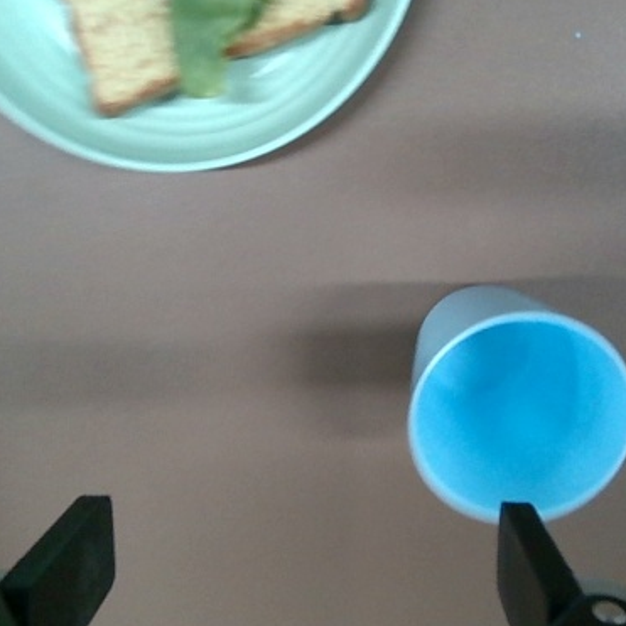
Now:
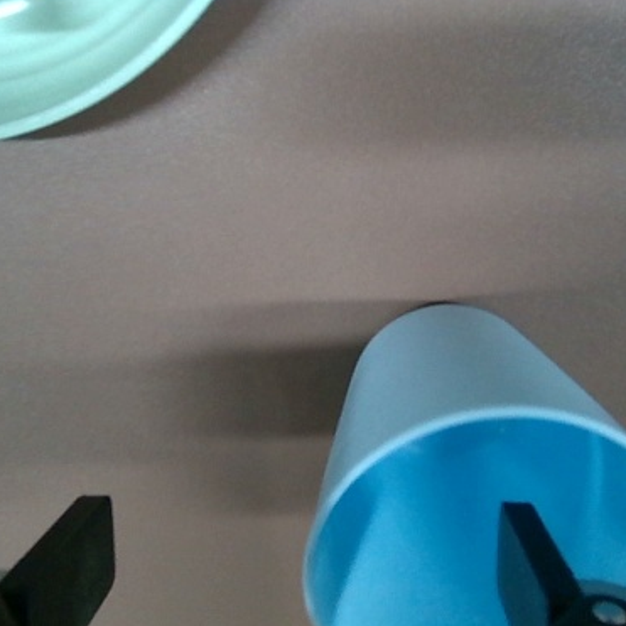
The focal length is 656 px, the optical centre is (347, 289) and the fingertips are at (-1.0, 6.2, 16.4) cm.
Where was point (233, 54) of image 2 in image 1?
[352, 121]
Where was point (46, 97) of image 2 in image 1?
[236, 144]
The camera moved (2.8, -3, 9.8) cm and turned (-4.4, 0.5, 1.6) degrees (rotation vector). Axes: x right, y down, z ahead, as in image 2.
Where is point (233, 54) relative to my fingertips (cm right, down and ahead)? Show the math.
In image 1: (352, 121)
Lens distortion: small
With the camera's turn undone = (352, 121) rotated by (4.4, -0.5, -1.6) degrees = (341, 66)
Parallax in x = 341 - 233 = 108 px
Pixels from centre = 341 - 347 = -6 px
Depth = (focal length * move right - pixels from centre * move ahead) / parallax = (656 * 2.8 - (-6) * 9.8) / 108 = (1836.8 - (-58.8)) / 108 = 1895.6 / 108 = 17.6 cm
Right of the camera = (x - centre x) * depth / focal length = (233 - 347) * 17.6 / 656 = -3.1 cm
Down from the camera = (y - centre y) * depth / focal length = (54 - 289) * 17.6 / 656 = -6.3 cm
Offset = (right, down, depth) - fingertips = (-3.1, -6.3, 17.6) - (-1.0, 6.2, 16.4) = (-2.1, -12.5, 1.2) cm
Would the fingertips close on that exact spot? no
